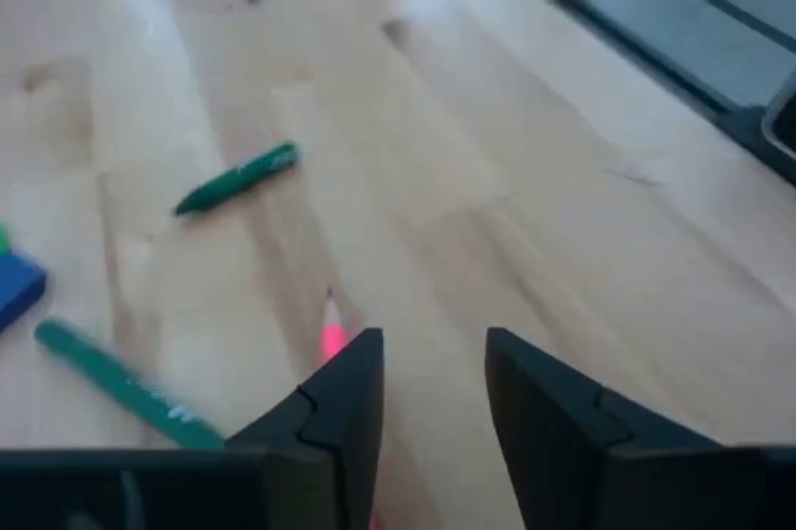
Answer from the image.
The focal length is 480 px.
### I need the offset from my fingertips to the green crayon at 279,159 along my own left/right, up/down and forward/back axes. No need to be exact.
About 2 inches to the left, 1 inch up and 3 inches forward.

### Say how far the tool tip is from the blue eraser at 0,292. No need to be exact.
Around 5 inches, I'd say.

